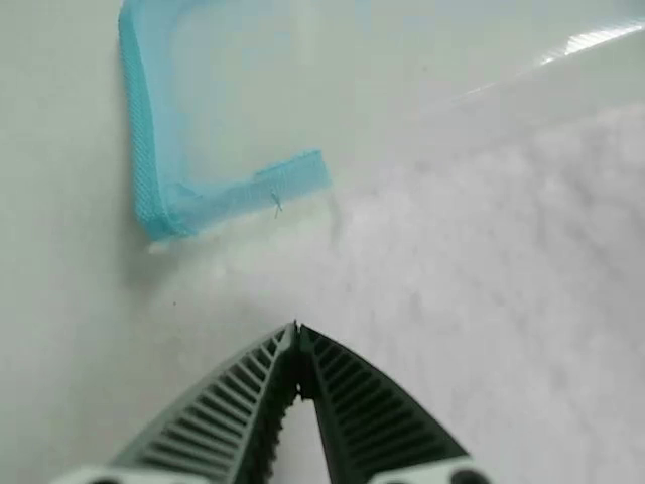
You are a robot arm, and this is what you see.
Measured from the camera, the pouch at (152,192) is 19.2 cm away.
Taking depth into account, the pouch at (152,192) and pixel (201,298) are 5.0 cm apart.
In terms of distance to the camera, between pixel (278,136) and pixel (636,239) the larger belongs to pixel (278,136).
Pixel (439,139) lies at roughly 18.9 cm from the camera.
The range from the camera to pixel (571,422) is 14.7 cm.
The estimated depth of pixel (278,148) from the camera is 20.1 cm.
